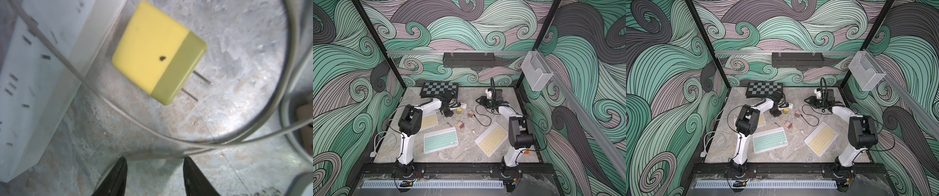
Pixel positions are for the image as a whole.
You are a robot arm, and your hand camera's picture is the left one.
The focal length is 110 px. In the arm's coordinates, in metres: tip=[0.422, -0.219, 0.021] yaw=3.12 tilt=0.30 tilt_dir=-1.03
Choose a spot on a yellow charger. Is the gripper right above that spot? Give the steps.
Yellow charger: pixel (152, 55)
Where the gripper would land: (156, 150)
Gap right in the image ≈ 0.000 m
Gap up in the image ≈ 0.080 m
Image right, in the arm's axes = (cos(yaw), sin(yaw)) = (cos(3.12), sin(3.12)) = (-1.000, 0.022)
Image up, in the arm's axes = (-sin(yaw), cos(yaw)) = (-0.022, -1.000)
Move = gap right · image right + gap up · image up = 0.000 · (-1.000, 0.022) + 0.080 · (-0.022, -1.000) = (-0.002, -0.080) m
Target = tip + move = (0.422, -0.219) + (-0.002, -0.080) = (0.420, -0.299) m
Distance to move = √((-0.002)² + (-0.080)²) = 0.080 m
Lined up (within 0.02 m)? 0.080 ≥ 0.02, so no
